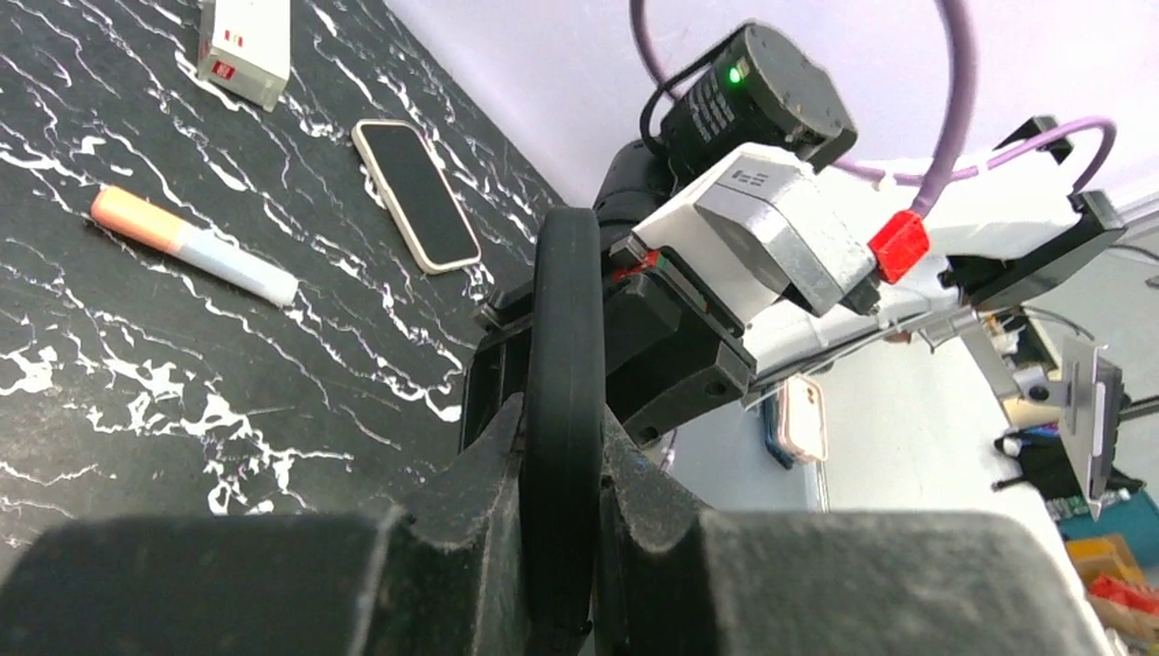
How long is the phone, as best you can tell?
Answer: 0.154 meters
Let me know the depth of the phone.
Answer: 0.535 meters
